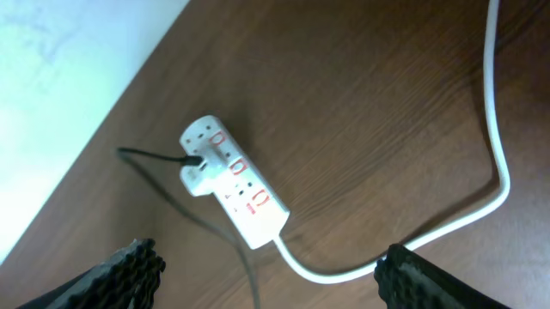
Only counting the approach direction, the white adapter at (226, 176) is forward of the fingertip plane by 26.8 cm.
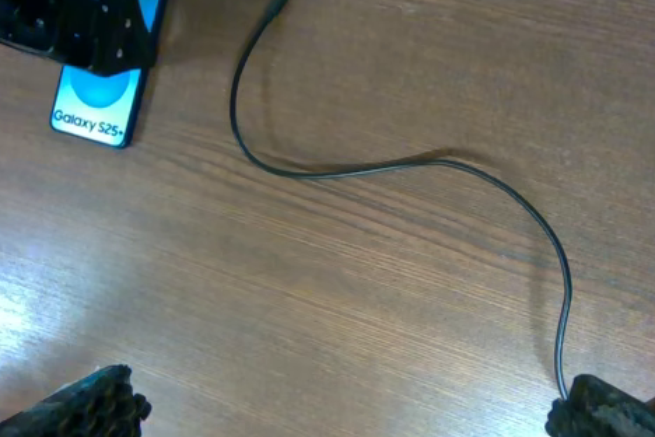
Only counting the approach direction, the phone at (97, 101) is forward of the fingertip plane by 31.3 cm.
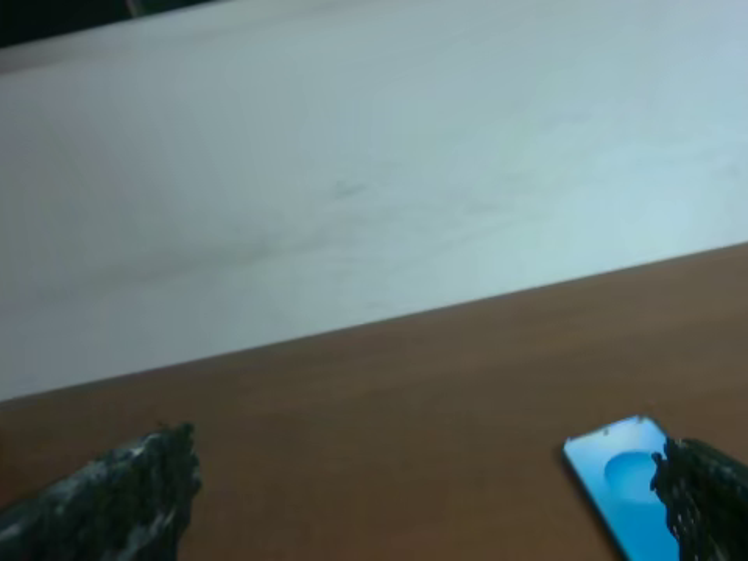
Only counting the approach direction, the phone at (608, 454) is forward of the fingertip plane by 20.2 cm.
